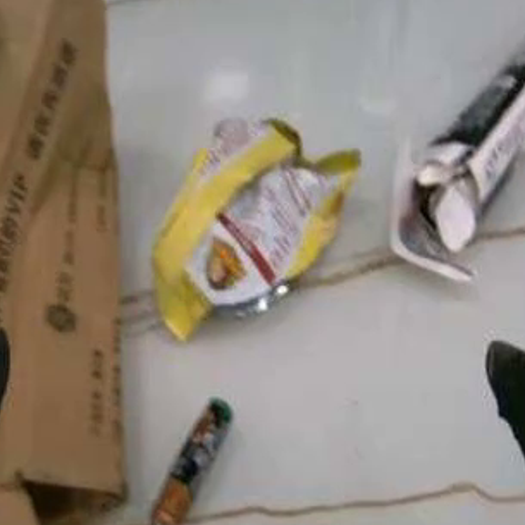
1. 5 inches wide hole, the yellow wrapper pass or not
Yep
